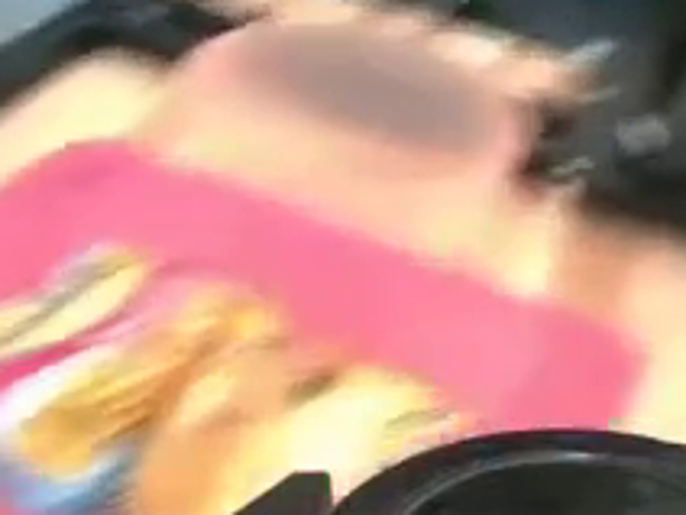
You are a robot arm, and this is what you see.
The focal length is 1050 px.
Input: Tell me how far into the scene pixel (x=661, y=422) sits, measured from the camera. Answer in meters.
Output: 0.458
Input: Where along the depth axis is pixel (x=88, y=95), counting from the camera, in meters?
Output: 0.632
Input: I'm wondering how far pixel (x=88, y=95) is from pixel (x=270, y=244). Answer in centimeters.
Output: 24.2
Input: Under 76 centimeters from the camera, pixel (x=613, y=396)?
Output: yep
